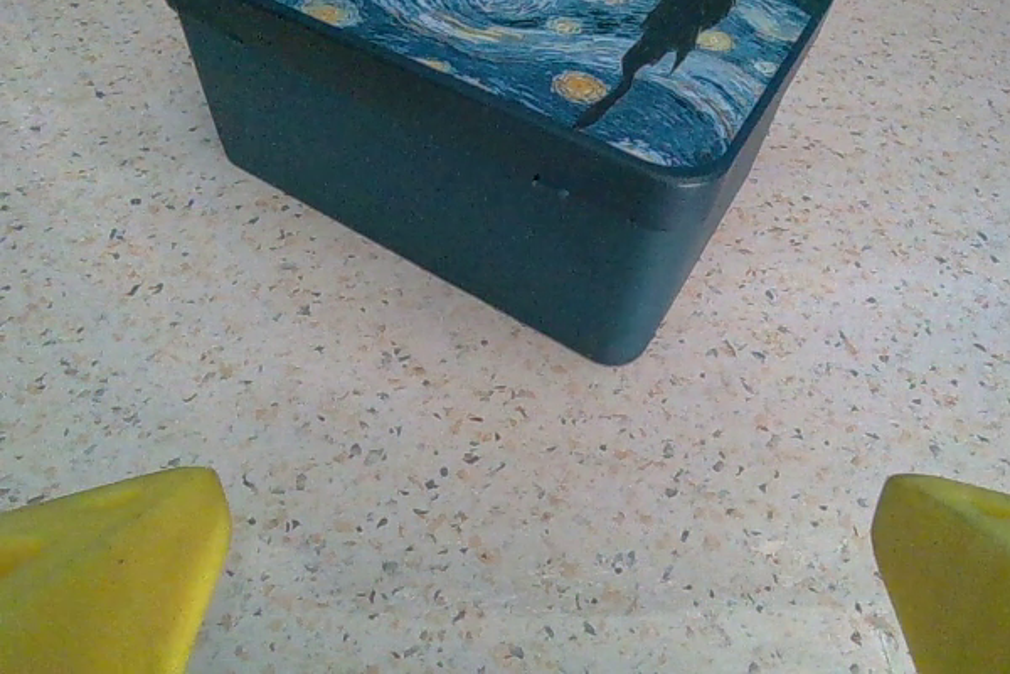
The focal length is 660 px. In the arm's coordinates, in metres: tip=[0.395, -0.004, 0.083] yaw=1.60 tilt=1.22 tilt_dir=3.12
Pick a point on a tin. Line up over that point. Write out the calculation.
Tin: pixel (489, 118)
Spot straight below the gripper: (511, 638)
Offset right in the image ~ -0.014 m
Offset up in the image ~ 0.090 m
Image right, in the arm's axes = (cos(yaw), sin(yaw)) = (cos(1.60), sin(1.60)) = (-0.029, 1.000)
Image up, in the arm's axes = (-sin(yaw), cos(yaw)) = (-1.000, -0.029)
Move = offset right * image right + offset up * image up = -0.014 * (-0.029, 1.000) + 0.090 * (-1.000, -0.029) = (-0.090, -0.017) m
Goal = tip + move = (0.395, -0.004) + (-0.090, -0.017) = (0.305, -0.021) m
Distance to move = sqrt((-0.090)**2 + (-0.017)**2) = 0.092 m
Lined up before the move (within 0.02 m)? 0.092 >= 0.02, so no
